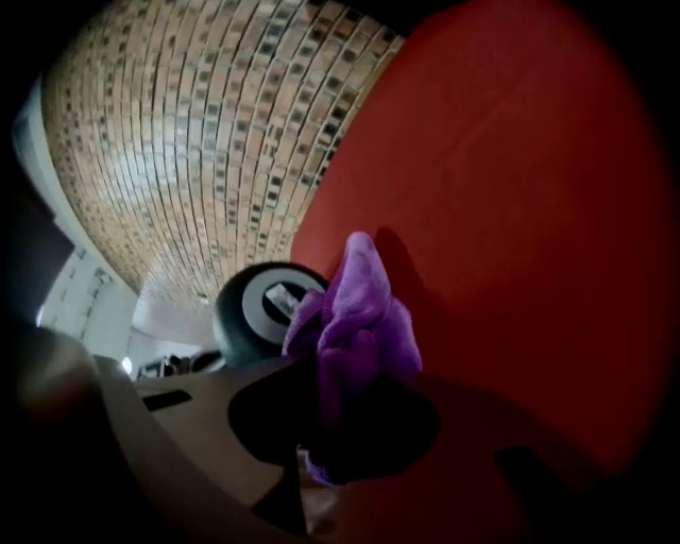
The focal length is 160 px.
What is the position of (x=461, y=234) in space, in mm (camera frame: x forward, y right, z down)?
(90, 82, -23)

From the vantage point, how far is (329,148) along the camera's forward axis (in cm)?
53.9

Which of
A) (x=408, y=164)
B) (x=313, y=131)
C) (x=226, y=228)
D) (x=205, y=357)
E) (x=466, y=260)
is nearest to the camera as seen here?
(x=466, y=260)

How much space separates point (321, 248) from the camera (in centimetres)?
31.4

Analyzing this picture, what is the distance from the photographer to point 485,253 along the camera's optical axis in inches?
2.98

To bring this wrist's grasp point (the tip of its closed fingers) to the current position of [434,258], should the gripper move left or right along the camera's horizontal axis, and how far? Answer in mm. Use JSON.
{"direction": "right", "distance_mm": 77}

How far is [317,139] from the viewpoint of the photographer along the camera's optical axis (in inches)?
19.85

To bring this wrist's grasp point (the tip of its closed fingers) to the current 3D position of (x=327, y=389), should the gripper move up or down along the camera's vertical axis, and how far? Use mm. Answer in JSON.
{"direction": "down", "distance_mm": 19}

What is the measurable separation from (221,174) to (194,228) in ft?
1.36

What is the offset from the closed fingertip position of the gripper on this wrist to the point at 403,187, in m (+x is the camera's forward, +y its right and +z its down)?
(0.038, 0.072, -0.135)

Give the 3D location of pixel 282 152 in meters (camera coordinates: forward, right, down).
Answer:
(0.523, -0.219, -0.453)

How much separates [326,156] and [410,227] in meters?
0.61

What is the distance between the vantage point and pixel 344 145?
0.32m

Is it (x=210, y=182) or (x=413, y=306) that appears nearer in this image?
(x=413, y=306)

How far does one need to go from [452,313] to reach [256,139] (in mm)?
735

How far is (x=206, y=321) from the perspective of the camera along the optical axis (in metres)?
2.07

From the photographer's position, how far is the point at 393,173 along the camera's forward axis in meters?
0.16

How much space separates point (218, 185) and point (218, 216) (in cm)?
18.7

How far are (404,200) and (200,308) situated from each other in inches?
95.77

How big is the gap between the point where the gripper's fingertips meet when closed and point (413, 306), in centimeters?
7.0

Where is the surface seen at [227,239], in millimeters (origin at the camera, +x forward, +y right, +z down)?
(846, -667, -176)

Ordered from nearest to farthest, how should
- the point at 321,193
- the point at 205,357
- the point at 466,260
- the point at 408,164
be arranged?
1. the point at 466,260
2. the point at 408,164
3. the point at 205,357
4. the point at 321,193

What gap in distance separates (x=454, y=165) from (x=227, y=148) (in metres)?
0.74

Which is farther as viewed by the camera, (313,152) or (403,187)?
(313,152)

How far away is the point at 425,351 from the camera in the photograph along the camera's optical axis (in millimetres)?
99

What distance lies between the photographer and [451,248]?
0.317 ft

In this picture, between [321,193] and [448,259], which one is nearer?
[448,259]
